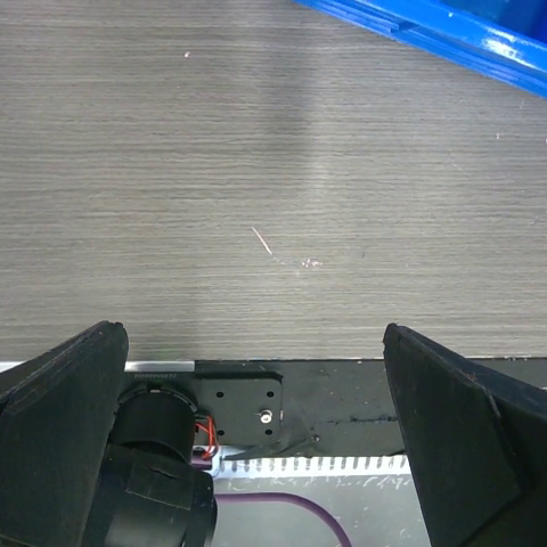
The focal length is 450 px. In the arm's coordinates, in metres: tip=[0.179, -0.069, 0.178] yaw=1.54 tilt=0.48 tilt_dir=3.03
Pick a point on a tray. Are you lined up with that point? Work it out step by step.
Tray: at (491, 39)
Going straight down, the gripper lands at: (245, 208)
Gap right in the image ~ 0.105 m
Gap up in the image ~ 0.095 m
Image right, in the arm's axes = (cos(yaw), sin(yaw)) = (cos(1.54), sin(1.54)) = (0.031, 1.000)
Image up, in the arm's axes = (-sin(yaw), cos(yaw)) = (-1.000, 0.031)
Move = gap right * image right + gap up * image up = 0.105 * (0.031, 1.000) + 0.095 * (-1.000, 0.031) = (-0.092, 0.108) m
Target = tip + move = (0.179, -0.069) + (-0.092, 0.108) = (0.087, 0.039) m
Length of the move = sqrt((-0.092)**2 + 0.108**2) = 0.142 m
Lined up (within 0.02 m)? 0.142 >= 0.02, so no
